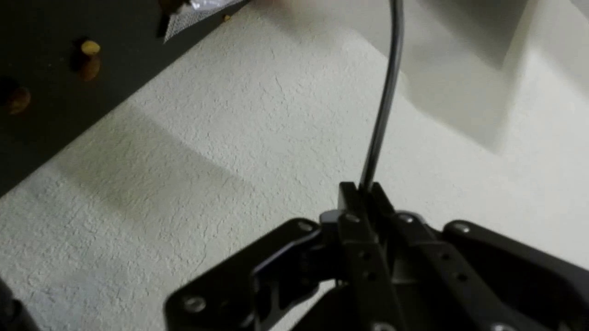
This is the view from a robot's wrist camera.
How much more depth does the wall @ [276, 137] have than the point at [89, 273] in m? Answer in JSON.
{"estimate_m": 0.115}
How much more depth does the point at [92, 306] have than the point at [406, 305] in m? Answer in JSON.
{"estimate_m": 0.178}
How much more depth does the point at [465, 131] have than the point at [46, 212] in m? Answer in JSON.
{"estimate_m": 0.259}
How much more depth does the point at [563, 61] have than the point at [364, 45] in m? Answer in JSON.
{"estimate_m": 0.261}
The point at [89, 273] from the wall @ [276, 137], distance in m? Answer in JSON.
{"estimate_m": 0.219}
